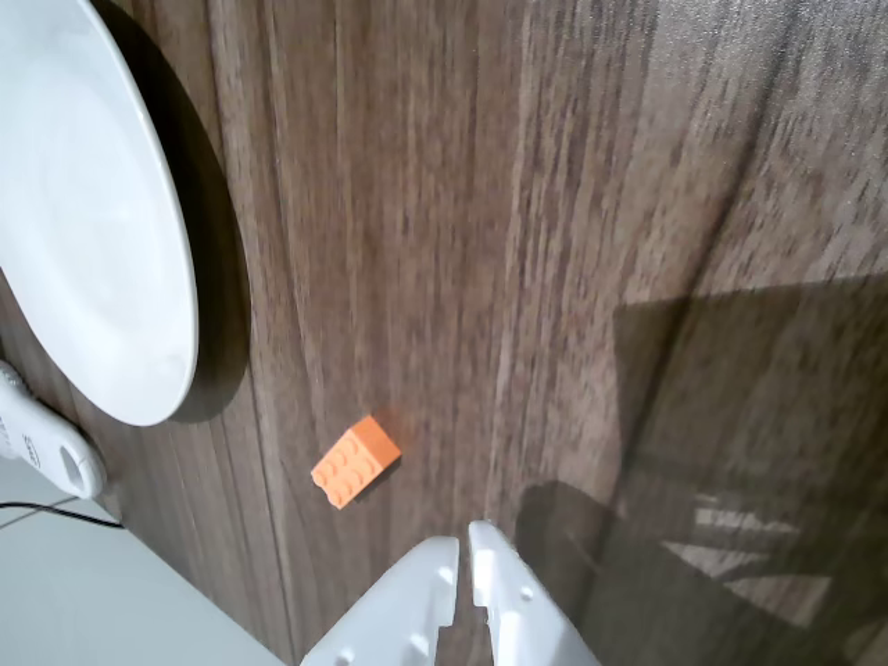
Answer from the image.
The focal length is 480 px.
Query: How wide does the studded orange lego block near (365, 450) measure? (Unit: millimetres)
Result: around 15 millimetres
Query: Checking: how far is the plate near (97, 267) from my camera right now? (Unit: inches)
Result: around 8.0 inches
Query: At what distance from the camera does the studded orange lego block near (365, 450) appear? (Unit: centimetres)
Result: around 14.1 centimetres
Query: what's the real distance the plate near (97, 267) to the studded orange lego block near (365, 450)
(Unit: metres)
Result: around 0.147 metres
